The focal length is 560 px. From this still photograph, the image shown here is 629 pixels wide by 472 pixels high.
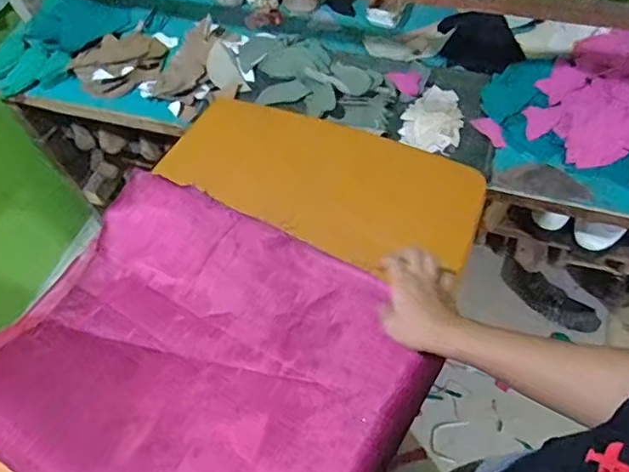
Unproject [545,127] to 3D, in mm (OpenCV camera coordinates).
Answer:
(394, -186, 917)

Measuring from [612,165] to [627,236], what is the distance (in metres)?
0.173

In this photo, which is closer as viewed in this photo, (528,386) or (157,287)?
(528,386)

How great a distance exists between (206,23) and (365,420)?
0.836 metres

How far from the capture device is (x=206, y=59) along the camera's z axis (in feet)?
3.417

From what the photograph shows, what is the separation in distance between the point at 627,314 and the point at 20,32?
1547mm

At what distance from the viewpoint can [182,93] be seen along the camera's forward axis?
3.462 ft

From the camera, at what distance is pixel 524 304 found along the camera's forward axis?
137.0 centimetres

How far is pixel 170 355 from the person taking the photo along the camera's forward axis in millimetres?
679

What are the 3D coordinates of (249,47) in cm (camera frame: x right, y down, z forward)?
(-12.6, -37.0, 108.2)

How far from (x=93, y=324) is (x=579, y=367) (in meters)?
0.566

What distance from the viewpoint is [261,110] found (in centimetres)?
91.5

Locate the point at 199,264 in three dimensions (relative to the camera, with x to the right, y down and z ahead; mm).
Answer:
(-147, 35, 733)

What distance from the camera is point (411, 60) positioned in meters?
1.035

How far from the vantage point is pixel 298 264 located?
2.303 feet

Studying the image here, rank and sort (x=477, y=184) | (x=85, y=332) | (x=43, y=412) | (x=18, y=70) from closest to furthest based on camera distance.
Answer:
(x=43, y=412), (x=85, y=332), (x=477, y=184), (x=18, y=70)

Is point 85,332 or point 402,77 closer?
point 85,332

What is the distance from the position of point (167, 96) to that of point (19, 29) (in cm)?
40.5

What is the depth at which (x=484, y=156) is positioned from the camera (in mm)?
917

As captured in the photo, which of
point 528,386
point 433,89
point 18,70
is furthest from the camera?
point 18,70

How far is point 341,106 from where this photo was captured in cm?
95.8

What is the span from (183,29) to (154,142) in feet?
0.825

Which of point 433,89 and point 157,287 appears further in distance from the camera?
point 433,89
